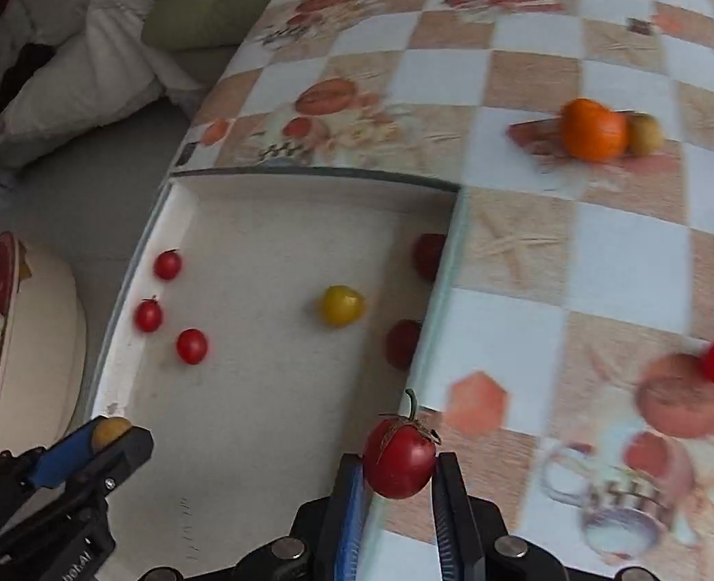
Can you tell if the spot at pixel (84,336) is closer to the camera than the spot at pixel (108,371)?
A: No B: Yes
A
Can you tell if the spot at pixel (497,371) is closer to the camera than the spot at pixel (159,228)?
A: Yes B: No
A
How far is the spot at pixel (497,371) to the spot at pixel (108,371)?
A: 89.0cm B: 47.1cm C: 24.9cm D: 168.1cm
C
Give the depth of the spot at pixel (300,181) relative to the camera.
A: 104.3cm B: 11.9cm C: 24.5cm D: 50.6cm
C
Please tell me the depth of the spot at pixel (242,330) as seen from the camera.
A: 24.9cm B: 51.6cm
A
Please report the distance between the lens and the spot at pixel (402,293).
A: 190.8cm B: 45.4cm C: 93.0cm D: 22.1cm
D
Estimate how far the spot at pixel (300,181) lies from the spot at pixel (84,336) in the physical scene.
A: 128.3cm B: 255.4cm
A
What's the distance between the spot at pixel (242,330) and the spot at pixel (402,293)?
A: 9.9cm B: 18.6cm
A
